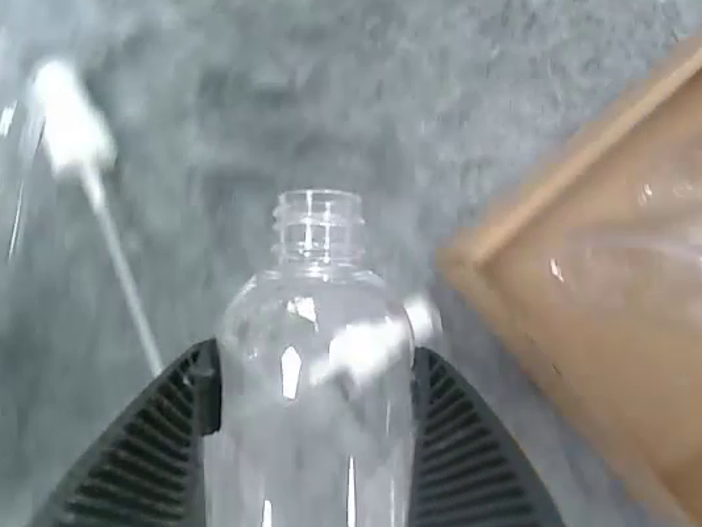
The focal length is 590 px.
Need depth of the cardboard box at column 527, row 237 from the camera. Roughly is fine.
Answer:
26cm
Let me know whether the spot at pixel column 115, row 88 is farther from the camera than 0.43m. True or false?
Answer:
false
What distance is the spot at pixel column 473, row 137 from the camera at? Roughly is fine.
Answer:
26cm
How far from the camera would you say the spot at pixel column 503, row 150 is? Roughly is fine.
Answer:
26cm
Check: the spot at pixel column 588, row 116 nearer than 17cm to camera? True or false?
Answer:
false
